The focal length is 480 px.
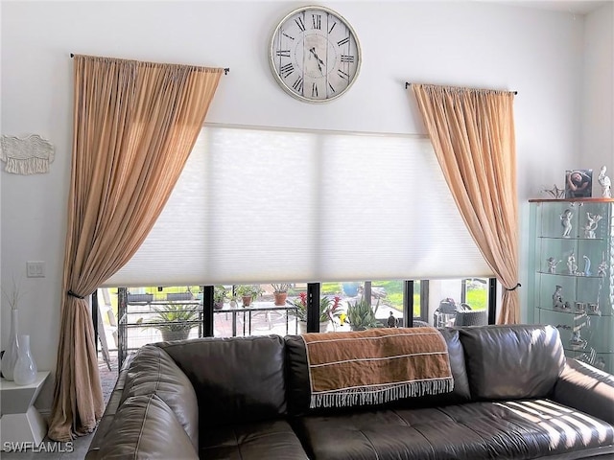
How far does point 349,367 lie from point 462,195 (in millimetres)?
1901

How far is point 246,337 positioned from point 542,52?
3.60m

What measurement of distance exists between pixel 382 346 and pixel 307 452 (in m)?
0.80

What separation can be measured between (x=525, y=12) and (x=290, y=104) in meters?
2.29

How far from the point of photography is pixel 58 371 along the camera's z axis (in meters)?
3.34

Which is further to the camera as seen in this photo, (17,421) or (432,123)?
(432,123)

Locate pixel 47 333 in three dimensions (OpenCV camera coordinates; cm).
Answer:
(-184, 74, 341)

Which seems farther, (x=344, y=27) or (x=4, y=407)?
(x=344, y=27)

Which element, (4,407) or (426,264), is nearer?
(4,407)

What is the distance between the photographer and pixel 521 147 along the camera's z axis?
4.22m

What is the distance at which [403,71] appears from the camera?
3900 mm

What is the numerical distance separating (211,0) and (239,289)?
7.24ft

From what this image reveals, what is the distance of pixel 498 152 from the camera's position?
13.2 ft

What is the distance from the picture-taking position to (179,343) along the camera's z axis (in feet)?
8.87

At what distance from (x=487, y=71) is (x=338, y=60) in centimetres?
134

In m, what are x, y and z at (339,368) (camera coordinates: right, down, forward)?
(0.18, 0.79, 2.72)

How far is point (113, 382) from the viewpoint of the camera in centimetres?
371

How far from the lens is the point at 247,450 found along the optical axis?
2.23m

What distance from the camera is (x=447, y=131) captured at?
389 centimetres

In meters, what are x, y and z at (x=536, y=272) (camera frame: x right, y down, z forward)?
(2.02, 0.38, 4.23)

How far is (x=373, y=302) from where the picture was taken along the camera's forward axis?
161 inches
